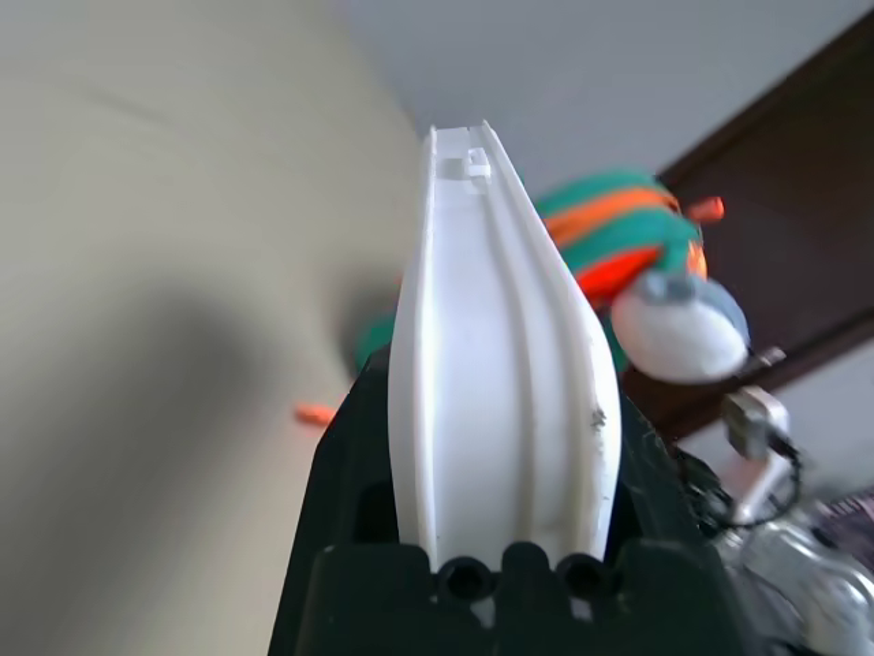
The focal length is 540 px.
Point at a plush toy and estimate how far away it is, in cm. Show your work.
Position in the image: (632, 252)
Edge pixels: (612, 173), (716, 379)
Size in pixels = sqrt((716 - 612)^2 + (379 - 173)^2) = 231 px
Real size: about 15.4 cm
Depth = focal length * real size / size in pixels = 540 * 15.4 / 231 = 36.0 cm
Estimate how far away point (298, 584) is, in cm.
6.7
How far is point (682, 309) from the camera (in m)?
0.32
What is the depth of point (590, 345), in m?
0.08
